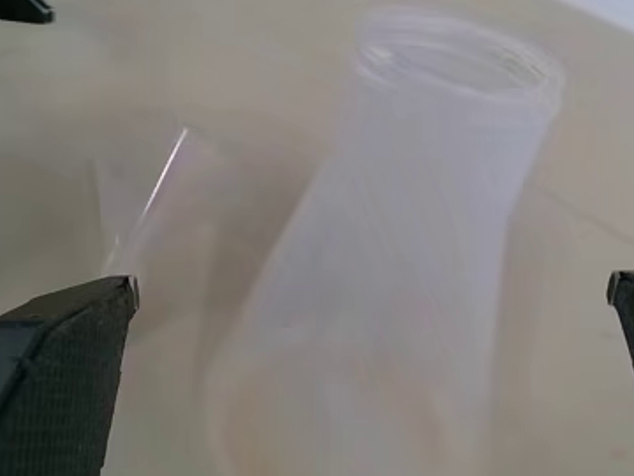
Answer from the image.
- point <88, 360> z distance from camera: 8.5 cm
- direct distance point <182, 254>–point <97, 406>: 18.1 cm
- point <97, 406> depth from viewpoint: 8.8 cm
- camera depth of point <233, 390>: 22.8 cm
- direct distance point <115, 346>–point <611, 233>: 29.3 cm
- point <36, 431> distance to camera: 6.9 cm
